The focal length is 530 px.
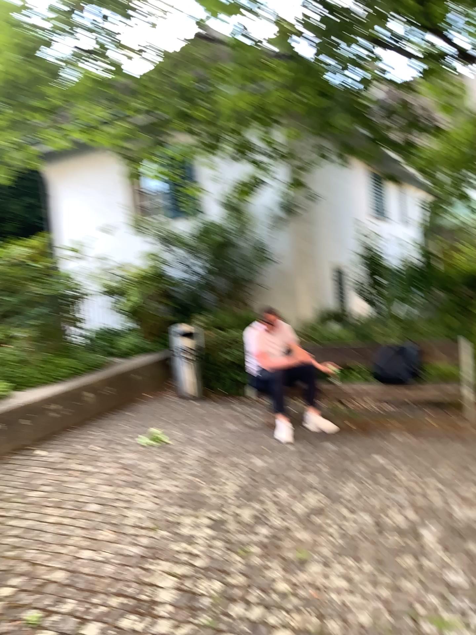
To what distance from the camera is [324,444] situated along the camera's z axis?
156 inches

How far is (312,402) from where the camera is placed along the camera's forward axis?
15.9ft

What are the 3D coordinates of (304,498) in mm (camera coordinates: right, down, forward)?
(395, 1092, 3062)

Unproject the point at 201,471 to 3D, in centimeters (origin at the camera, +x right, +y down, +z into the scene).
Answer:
(-25, 110, 362)

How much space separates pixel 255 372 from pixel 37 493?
2.05m

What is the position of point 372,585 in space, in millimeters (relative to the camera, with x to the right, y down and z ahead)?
(560, 1139, 2186)

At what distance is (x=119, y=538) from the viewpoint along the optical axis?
2.77 metres

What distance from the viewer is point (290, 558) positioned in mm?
2443

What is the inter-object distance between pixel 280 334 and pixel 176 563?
2.64 metres

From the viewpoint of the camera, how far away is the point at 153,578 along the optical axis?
238 cm

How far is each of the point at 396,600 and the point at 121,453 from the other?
2.53 meters

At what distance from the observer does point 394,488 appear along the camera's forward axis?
310 cm

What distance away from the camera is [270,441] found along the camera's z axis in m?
4.13

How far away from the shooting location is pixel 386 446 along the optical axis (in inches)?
149

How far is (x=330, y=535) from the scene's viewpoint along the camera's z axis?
2.61 metres

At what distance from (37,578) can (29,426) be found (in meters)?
2.48
